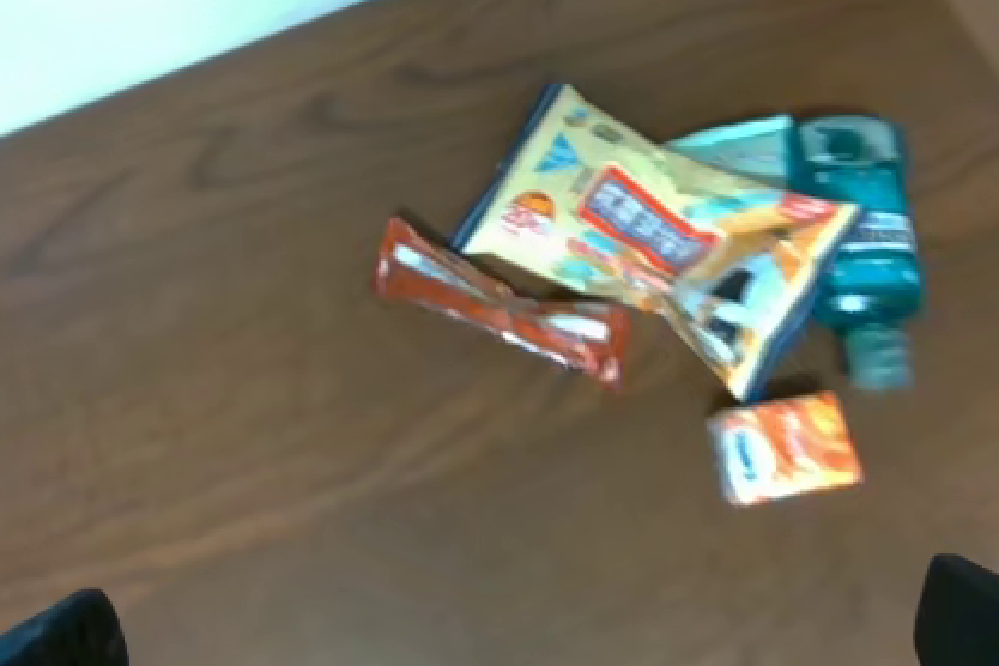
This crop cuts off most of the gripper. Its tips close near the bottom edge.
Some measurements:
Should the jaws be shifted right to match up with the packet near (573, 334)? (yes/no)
yes
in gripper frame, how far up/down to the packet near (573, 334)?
down: 4.1 inches
